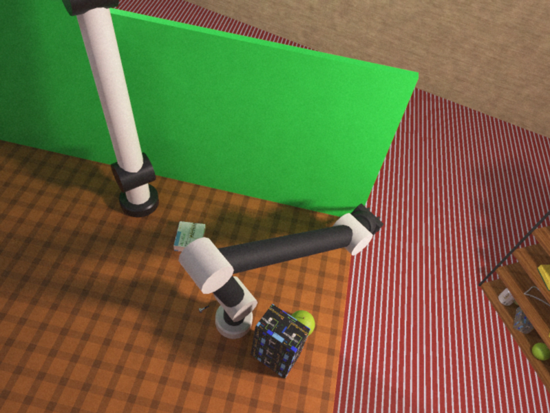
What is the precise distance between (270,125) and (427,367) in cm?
149.4

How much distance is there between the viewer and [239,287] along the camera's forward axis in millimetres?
951

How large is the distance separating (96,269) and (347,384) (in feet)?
4.203

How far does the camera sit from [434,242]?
2.497 meters

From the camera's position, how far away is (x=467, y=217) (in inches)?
103.80

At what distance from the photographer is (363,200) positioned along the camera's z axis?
1.276 m

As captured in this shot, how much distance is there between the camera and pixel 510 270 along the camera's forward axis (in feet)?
7.251

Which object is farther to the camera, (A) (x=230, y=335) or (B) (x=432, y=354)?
(B) (x=432, y=354)

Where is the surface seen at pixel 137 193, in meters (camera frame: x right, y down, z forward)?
(-0.378, -0.036, 1.226)

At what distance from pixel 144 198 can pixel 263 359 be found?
0.555 metres

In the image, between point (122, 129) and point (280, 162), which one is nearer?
point (122, 129)

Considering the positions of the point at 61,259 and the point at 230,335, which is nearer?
the point at 230,335

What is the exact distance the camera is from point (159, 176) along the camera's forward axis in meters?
1.380

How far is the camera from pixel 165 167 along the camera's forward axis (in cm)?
134.6

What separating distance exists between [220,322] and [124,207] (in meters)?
0.439

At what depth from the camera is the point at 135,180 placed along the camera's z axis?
3.850ft

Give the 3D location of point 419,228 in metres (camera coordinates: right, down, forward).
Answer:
(0.826, 0.126, 2.548)
